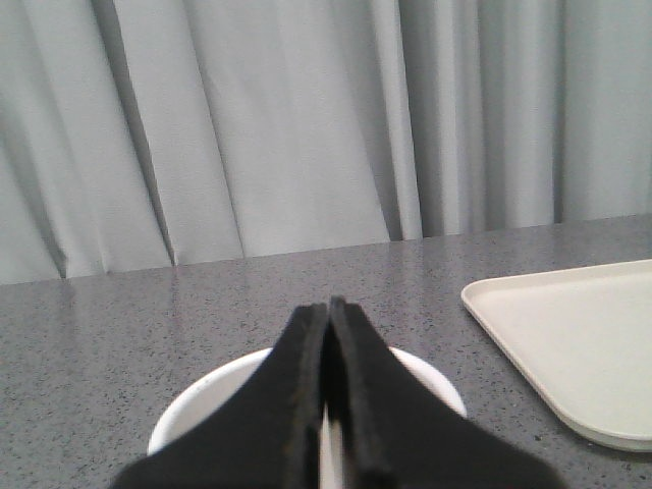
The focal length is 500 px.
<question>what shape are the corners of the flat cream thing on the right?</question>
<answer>they're rounded.</answer>
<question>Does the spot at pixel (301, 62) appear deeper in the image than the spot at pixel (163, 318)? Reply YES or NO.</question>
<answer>YES</answer>
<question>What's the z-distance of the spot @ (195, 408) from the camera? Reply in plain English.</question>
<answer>Close to 20.9 centimeters.</answer>
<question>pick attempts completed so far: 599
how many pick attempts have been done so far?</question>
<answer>599 pick attempts have been completed so far.</answer>
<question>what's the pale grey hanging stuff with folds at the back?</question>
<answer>a curtain</answer>
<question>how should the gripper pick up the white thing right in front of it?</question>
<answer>pinch it gently by the rim and keep it level as you lift.</answer>
